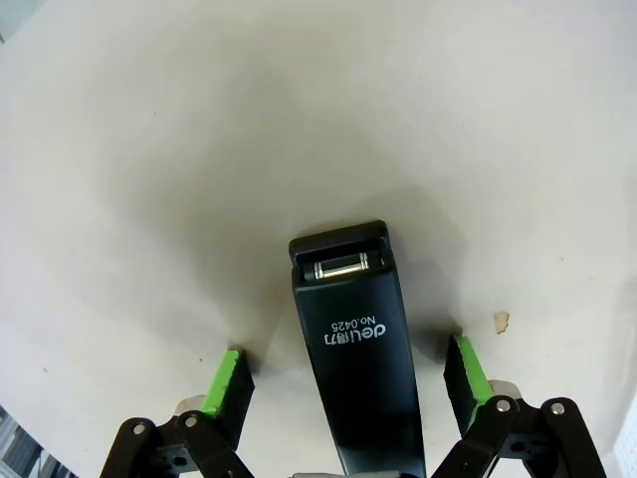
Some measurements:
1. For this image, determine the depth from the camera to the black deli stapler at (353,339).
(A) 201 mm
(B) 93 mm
(B)
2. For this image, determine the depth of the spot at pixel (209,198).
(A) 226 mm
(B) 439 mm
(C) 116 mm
(C)
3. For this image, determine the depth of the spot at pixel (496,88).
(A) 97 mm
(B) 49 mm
(A)
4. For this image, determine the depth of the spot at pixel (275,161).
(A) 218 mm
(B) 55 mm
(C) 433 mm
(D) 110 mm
(D)
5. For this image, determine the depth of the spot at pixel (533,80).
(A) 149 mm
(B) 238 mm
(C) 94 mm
(C)
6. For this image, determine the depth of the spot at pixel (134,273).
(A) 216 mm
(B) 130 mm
(B)
